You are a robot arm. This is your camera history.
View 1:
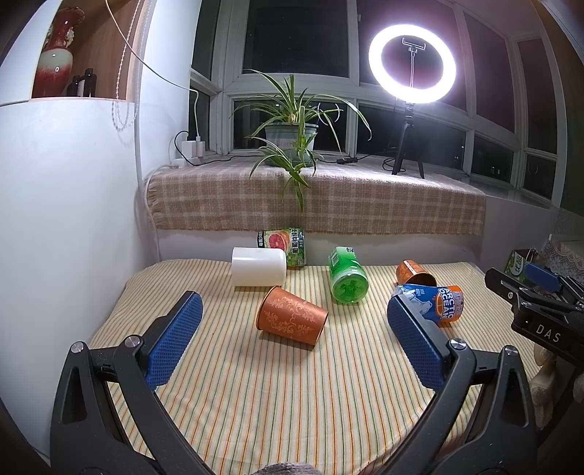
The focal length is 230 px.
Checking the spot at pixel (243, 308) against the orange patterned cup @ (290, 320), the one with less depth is the orange patterned cup @ (290, 320).
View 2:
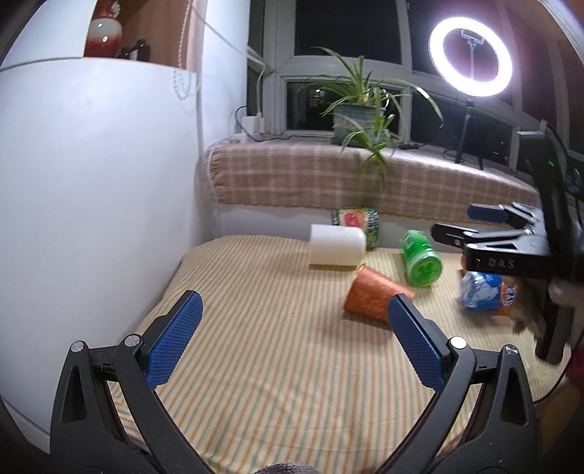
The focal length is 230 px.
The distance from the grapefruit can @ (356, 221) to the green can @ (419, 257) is 0.148 m.
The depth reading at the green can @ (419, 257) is 0.328 m.
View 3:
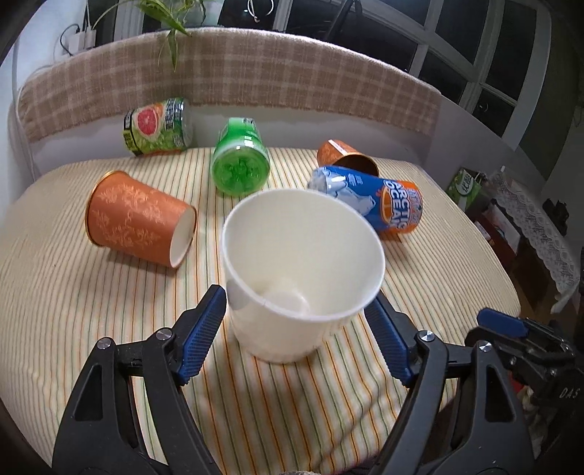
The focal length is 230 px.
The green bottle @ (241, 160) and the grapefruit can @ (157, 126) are 0.152 m apart.
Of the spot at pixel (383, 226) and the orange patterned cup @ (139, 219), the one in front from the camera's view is the orange patterned cup @ (139, 219).
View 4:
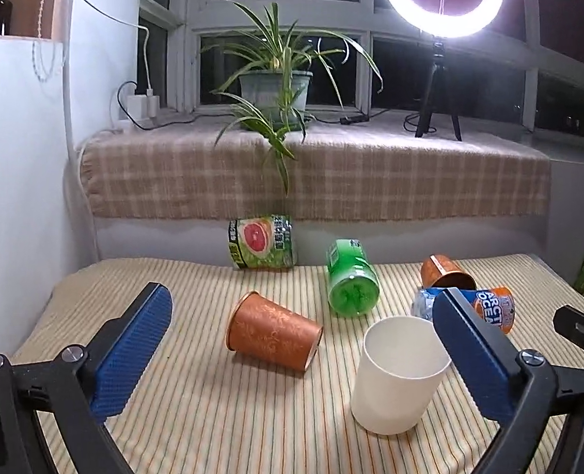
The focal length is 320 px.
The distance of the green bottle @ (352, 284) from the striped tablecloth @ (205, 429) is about 0.234 m.
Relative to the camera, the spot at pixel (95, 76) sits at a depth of 0.489 m.
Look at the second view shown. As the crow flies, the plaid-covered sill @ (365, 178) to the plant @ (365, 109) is 0.200 m.
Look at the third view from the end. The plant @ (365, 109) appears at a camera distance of 0.484 m.
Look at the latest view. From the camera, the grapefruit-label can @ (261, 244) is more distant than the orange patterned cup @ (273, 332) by 0.167 m.
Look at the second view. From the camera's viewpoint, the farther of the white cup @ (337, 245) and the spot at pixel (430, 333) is the white cup @ (337, 245).
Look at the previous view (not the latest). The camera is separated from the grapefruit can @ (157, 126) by 0.242 m.
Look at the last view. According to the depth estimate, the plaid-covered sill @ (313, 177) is 0.497 m from the camera.
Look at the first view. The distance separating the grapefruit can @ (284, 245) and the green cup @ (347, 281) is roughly 0.151 m.
